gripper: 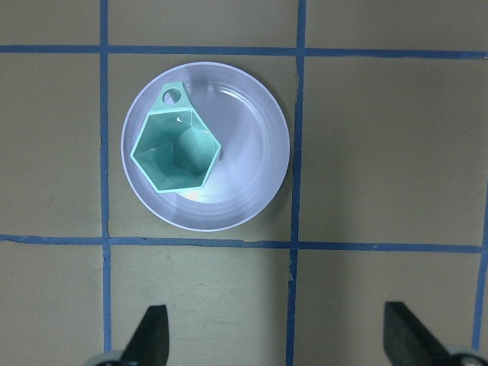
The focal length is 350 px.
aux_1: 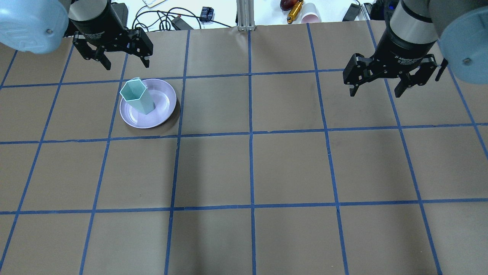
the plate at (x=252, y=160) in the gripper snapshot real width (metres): 0.205
